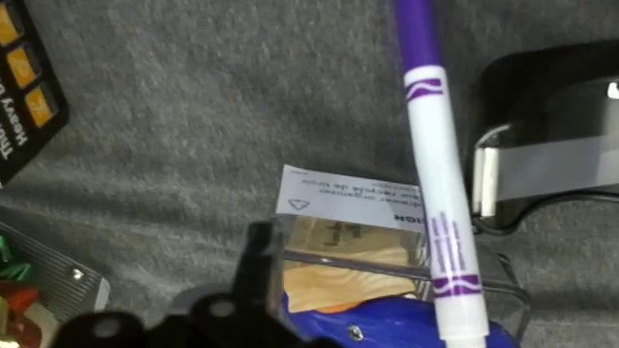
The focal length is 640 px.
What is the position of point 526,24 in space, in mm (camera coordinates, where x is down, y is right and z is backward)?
(-59, 85, -249)

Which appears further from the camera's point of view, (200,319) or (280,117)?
(280,117)

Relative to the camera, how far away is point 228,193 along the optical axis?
313 mm

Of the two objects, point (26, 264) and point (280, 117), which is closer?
point (280, 117)

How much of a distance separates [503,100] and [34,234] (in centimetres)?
24.3

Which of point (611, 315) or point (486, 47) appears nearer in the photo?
point (486, 47)

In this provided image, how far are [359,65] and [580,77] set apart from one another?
94mm

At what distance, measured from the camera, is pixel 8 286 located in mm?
312

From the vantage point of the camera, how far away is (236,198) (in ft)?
1.027

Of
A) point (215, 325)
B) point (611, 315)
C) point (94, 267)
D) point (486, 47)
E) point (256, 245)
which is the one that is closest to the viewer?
point (215, 325)

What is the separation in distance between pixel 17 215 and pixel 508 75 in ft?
0.804

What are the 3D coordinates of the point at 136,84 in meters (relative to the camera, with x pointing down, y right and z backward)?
(-0.040, -0.076, -0.290)

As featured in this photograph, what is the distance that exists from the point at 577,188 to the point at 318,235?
100mm

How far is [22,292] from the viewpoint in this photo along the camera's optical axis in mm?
314

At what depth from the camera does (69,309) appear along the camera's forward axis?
1.135 feet

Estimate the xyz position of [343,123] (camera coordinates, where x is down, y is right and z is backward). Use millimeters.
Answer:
(-22, 15, -287)

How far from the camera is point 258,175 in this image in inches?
12.01

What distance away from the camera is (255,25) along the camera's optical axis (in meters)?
0.270

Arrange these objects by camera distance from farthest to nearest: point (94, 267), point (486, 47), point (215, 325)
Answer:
point (94, 267) > point (486, 47) > point (215, 325)

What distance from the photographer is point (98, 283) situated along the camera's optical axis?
0.343m

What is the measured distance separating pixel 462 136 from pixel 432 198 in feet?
0.198

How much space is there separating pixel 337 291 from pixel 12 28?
168 millimetres

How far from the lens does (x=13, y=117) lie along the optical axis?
0.854ft
